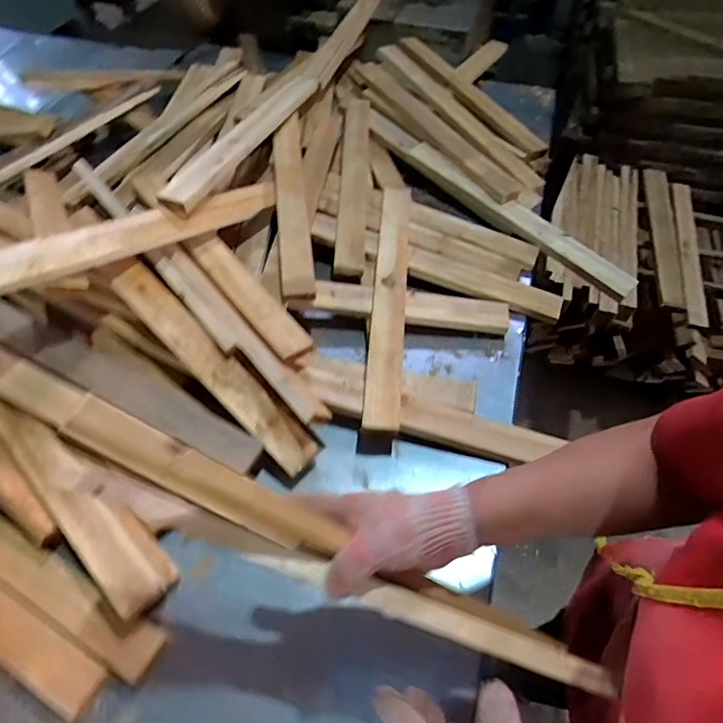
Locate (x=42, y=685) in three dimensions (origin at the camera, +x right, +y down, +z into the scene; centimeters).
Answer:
(-33.9, 34.4, 52.3)

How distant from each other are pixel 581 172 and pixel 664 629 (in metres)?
1.299

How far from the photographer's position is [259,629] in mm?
563

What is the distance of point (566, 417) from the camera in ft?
5.454

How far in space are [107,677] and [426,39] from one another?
1.530 metres

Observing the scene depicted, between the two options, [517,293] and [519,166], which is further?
[519,166]

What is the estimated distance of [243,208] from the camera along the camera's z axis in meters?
0.892

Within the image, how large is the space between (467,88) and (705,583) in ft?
4.212

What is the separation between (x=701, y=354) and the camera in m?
1.293

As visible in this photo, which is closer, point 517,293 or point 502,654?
point 502,654

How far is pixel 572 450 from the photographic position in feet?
1.366

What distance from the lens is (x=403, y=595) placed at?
400mm

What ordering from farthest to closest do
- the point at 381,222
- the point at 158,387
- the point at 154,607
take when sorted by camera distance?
the point at 381,222 > the point at 158,387 > the point at 154,607

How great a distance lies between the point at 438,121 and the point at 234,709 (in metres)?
1.128

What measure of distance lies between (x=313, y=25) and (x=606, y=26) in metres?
1.260

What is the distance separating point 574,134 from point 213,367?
6.108 feet

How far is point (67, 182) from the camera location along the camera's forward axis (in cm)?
101.1

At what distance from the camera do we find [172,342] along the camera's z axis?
2.280ft

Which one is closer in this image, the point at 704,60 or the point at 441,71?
the point at 441,71

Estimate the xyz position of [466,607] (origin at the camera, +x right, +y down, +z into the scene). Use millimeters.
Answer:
(92, 216, 433)

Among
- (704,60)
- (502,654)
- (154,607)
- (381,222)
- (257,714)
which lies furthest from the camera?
(704,60)

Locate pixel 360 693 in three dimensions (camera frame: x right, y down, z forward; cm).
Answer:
(-0.1, 35.7, 52.8)

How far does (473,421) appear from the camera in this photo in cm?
70.2
